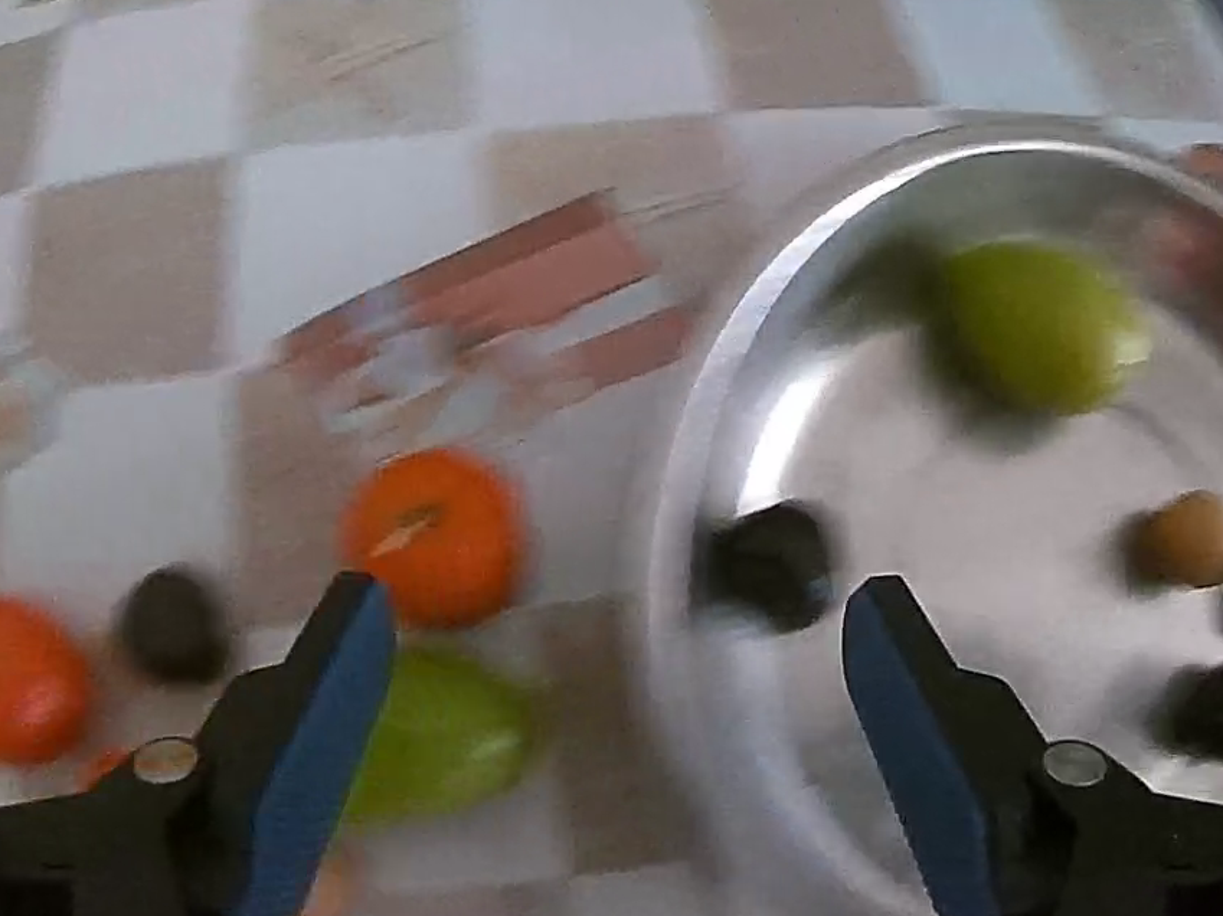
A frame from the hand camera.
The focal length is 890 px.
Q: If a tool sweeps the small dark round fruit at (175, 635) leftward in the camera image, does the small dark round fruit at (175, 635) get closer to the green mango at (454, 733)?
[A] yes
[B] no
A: [B]
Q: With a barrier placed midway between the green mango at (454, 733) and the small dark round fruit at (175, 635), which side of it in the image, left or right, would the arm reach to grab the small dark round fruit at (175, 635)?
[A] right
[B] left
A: [B]
